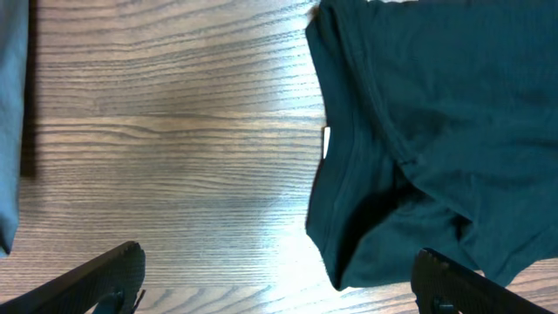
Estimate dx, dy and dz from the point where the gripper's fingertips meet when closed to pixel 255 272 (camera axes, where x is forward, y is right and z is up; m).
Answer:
(0.167, -0.022, -0.073)

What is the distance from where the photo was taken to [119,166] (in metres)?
0.226

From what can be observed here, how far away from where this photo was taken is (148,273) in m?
0.256

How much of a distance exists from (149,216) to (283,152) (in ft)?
0.417

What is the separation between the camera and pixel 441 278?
7.9 cm

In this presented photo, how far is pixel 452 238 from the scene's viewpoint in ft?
0.843

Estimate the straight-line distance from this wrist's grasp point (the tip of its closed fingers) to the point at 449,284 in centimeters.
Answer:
5.1

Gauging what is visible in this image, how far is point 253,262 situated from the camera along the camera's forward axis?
0.258 meters

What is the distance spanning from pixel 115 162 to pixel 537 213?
37.0cm

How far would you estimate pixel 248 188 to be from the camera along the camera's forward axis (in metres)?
0.237

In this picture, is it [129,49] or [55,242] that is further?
[55,242]

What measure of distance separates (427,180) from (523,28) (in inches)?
5.20

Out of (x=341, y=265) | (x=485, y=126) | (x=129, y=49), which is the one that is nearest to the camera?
(x=129, y=49)

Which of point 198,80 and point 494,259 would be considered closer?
point 198,80

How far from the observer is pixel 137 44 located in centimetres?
20.1

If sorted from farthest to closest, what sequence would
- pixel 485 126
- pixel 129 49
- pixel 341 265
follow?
pixel 341 265, pixel 485 126, pixel 129 49

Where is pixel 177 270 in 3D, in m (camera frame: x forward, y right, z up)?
(0.257, -0.094, -0.103)

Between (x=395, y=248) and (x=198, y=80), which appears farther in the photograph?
(x=395, y=248)

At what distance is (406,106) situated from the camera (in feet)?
0.729

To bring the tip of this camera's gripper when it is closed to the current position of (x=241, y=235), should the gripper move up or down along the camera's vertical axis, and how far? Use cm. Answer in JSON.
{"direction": "down", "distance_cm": 3.4}

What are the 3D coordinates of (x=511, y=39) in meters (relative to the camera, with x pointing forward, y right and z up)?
(0.212, 0.175, 0.089)

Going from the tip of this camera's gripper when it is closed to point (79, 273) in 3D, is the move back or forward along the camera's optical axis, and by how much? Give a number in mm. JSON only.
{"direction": "back", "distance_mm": 27}

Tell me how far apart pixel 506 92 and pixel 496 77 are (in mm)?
16

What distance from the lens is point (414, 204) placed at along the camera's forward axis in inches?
9.58

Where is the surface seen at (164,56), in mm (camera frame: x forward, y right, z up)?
(204, -84, 74)

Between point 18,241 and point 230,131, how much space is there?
0.681ft

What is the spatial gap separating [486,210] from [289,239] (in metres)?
0.176
